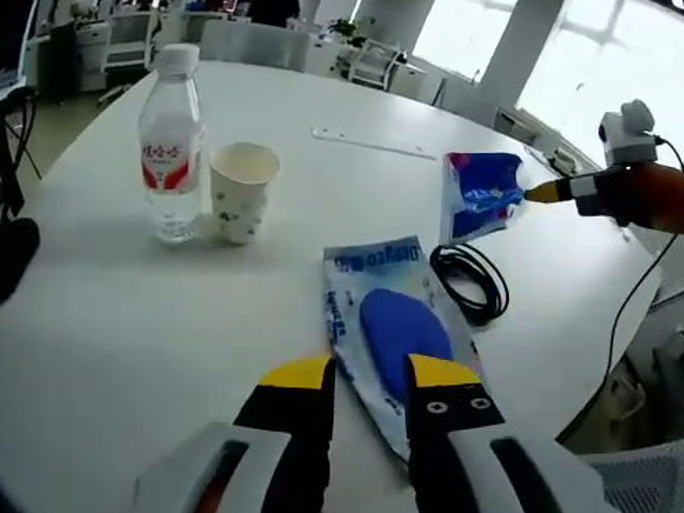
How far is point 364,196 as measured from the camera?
396 mm

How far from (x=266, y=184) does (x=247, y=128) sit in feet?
0.978

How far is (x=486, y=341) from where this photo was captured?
0.878 feet

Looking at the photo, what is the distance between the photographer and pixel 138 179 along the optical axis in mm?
285

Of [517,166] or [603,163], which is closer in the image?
[517,166]

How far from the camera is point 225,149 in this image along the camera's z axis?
24.1cm

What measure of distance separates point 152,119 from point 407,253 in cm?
26.2

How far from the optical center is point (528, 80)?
2003 millimetres

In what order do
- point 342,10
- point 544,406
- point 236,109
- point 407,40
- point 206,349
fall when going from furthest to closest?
point 342,10 > point 407,40 > point 236,109 > point 544,406 > point 206,349

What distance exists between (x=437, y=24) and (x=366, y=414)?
15.010 ft

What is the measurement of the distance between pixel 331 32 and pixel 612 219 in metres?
3.424

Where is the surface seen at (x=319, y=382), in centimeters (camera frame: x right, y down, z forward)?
(-0.9, 4.4, 9.5)

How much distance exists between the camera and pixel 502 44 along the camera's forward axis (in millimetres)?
2138

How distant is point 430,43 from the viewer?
10.432ft

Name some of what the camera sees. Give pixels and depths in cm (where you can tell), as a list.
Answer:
- water bottle (171,157)
- paper cup (242,189): 21.6 cm
- coiled black cable (469,280)
- thin white strip (368,145): 54.0 cm
- table (127,316): 18.1 cm
- blue packet (479,195): 28.2 cm

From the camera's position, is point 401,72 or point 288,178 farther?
point 401,72

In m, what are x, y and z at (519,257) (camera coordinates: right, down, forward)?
(0.284, 0.006, 0.408)

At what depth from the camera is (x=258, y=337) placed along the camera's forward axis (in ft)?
0.697
